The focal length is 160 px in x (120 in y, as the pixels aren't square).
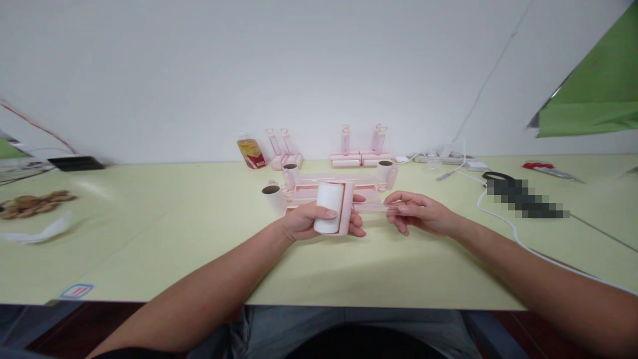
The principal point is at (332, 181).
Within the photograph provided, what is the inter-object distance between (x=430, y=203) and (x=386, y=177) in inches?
8.39

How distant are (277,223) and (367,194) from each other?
0.302 metres

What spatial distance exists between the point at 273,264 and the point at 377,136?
57.0cm

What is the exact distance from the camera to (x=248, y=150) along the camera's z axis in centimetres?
61.5

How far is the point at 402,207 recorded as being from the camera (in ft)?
0.858

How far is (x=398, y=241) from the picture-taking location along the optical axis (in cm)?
33.3

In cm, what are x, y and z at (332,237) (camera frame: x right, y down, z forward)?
(-0.1, 15.3, 33.6)

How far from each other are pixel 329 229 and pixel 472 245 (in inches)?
9.19

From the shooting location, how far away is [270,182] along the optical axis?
15.58 inches

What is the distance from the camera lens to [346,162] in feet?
2.034

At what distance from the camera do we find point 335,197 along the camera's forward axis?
25.4 centimetres

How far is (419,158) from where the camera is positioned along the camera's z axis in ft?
2.168

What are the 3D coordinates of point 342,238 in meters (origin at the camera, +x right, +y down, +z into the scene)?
(0.020, 0.156, 0.338)

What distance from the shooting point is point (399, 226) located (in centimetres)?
28.3

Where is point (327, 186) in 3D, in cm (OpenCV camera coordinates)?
(-0.8, 1.0, 25.2)

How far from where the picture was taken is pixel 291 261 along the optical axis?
299 millimetres

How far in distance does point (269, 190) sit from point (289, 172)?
10.7 cm
